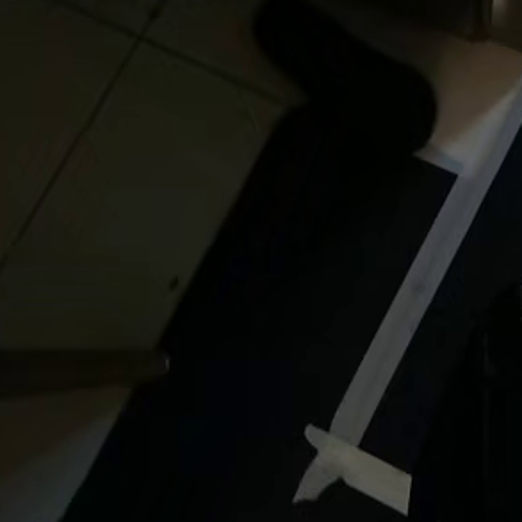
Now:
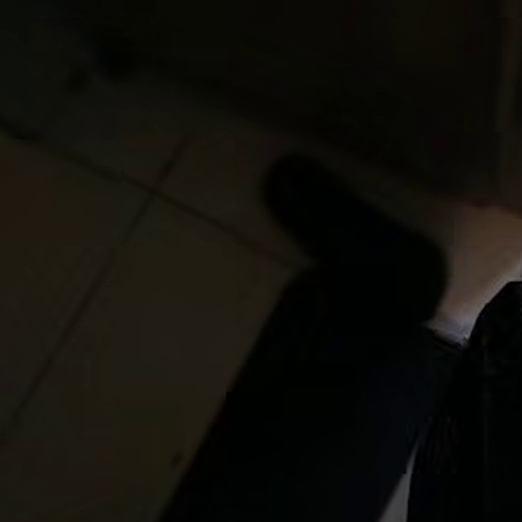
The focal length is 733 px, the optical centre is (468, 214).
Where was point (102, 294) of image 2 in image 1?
[97, 133]
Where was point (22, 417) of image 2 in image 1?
[25, 250]
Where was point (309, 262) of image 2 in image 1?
[299, 98]
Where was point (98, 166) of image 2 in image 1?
[87, 9]
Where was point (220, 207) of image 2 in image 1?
[210, 47]
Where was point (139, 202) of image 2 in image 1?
[130, 43]
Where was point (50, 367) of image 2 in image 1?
[50, 203]
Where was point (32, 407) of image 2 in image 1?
[35, 240]
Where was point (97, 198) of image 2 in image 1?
[87, 41]
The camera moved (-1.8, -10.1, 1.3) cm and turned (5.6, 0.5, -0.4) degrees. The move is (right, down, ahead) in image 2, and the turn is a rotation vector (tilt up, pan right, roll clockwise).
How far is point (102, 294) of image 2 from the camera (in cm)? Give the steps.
In image 1: (97, 133)
Lens distortion: small
Without the rotation = (97, 133) rotated by (-5.6, -0.5, 0.4) degrees = (92, 202)
Shift in y = 202 - 294 = -92 px
Pixels from centre = 202 - 214 = -12 px
Depth = (focal length * move down - pixels from centre * move ahead) / shift = (733 * (-10.1) - (-12) * 1.3) / (-92) = (-7403.3 - (-15.6)) / (-92) = -7387.7 / (-92) = 80.3 cm
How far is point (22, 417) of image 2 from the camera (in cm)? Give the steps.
In image 1: (25, 250)
Lens distortion: too large to triangulate
Estimated depth ~ 75.8 cm
